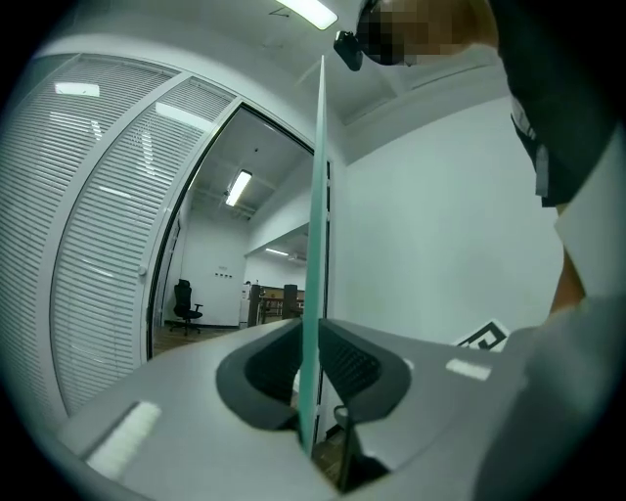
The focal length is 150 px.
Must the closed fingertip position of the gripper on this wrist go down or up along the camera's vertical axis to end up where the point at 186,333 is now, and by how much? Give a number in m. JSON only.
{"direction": "down", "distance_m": 1.499}

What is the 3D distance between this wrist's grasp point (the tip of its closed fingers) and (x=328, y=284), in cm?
72.9

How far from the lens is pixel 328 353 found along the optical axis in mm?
88

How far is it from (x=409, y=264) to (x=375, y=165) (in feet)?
2.708

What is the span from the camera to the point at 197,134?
0.433 meters

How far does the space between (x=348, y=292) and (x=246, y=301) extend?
316.8 cm

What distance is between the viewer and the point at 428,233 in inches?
27.17

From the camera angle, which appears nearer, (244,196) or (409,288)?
(409,288)

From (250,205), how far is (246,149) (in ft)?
5.055

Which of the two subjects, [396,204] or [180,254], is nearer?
[396,204]

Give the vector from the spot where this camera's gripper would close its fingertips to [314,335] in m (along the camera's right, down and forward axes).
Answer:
(-0.007, 0.013, -0.007)

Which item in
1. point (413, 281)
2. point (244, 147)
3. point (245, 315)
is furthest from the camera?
point (245, 315)

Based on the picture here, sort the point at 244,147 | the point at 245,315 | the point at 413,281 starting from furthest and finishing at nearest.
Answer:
the point at 245,315 > the point at 244,147 > the point at 413,281

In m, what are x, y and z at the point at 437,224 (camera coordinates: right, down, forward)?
(0.677, -0.127, 0.659)

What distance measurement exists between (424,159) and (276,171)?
2.538 metres

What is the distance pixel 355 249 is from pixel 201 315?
3.086 m

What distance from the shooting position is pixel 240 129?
5.984 ft

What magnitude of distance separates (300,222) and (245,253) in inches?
86.86

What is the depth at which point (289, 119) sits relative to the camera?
2.838 ft

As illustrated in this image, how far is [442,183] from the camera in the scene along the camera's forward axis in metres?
0.656

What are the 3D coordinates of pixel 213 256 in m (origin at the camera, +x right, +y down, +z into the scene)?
(-2.307, 0.208, 3.062)

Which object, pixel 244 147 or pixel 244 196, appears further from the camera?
pixel 244 196

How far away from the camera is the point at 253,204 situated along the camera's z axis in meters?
3.438

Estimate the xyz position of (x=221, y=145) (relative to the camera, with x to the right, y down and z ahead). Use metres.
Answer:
(-1.563, -1.759, 1.990)

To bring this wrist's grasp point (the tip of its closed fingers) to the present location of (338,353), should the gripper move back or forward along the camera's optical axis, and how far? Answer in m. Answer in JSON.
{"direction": "back", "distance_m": 0.032}

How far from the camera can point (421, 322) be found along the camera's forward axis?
615 millimetres

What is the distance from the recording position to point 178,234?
2511 millimetres
